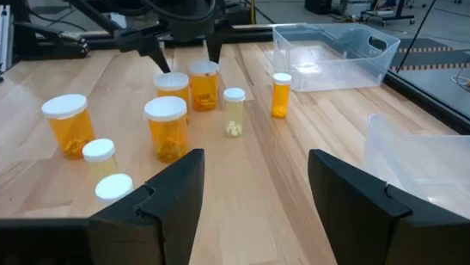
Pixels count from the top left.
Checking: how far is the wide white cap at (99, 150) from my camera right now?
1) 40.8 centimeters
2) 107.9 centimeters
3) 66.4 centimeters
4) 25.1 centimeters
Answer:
4)
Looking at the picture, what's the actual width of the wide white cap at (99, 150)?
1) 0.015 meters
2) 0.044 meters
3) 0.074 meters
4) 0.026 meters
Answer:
4)
